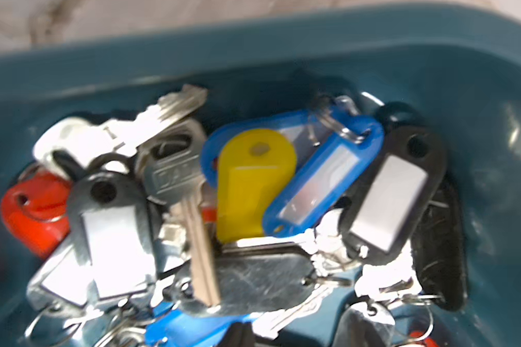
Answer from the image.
the yellow-tagged key at 256,162 up/down offset (gripper frame) (meters) = up 0.039
left or right the yellow-tagged key at 256,162 = left
the black-tagged key at 400,181 from fingertips, gripper axes (meters) = right 0.032; up 0.025; forward 0.034
